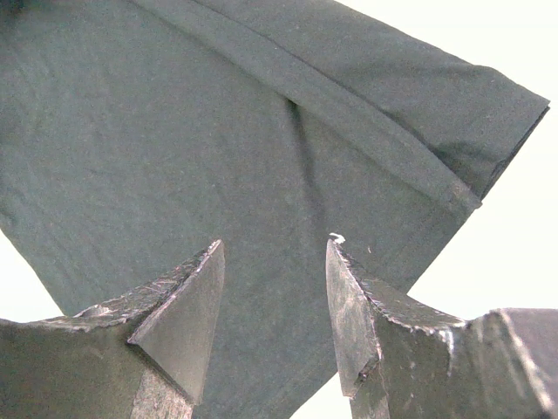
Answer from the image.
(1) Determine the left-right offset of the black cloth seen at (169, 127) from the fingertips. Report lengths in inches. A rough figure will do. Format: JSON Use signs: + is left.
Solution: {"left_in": 4}
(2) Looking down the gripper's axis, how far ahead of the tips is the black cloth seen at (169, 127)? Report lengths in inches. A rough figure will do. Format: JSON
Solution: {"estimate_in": 7}
